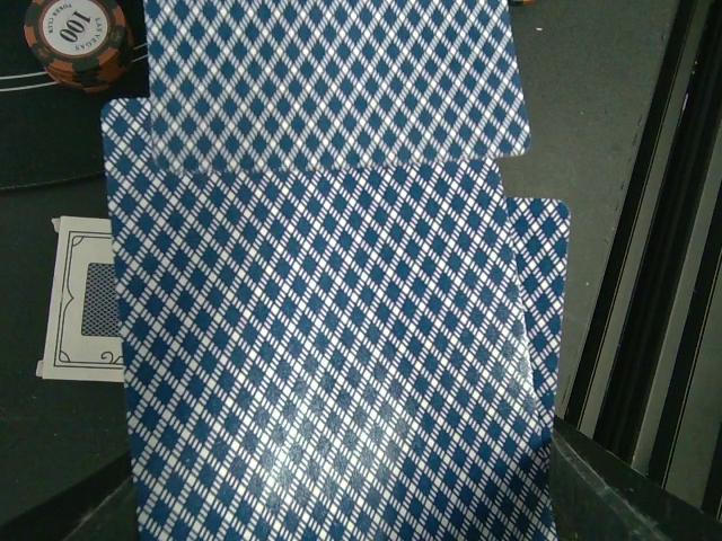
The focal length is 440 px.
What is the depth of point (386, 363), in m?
0.073
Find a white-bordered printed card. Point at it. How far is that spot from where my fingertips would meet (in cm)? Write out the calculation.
Where the fingertips would meet: pixel (364, 426), depth ~ 9.6 cm
White-bordered printed card: pixel (84, 349), depth ~ 17.1 cm
Ahead = object depth - fingertip depth = 17.1 - 9.6 = 7.5 cm
Right of the fingertips ~ -10.9 cm
Down from the fingertips ~ -0.3 cm
Distance = sqrt(ahead**2 + right**2 + down**2) = sqrt(7.5**2 + (-10.9)**2 + (-0.3)**2) = 13.2 cm
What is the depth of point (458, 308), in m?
0.077
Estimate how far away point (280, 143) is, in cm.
7.4
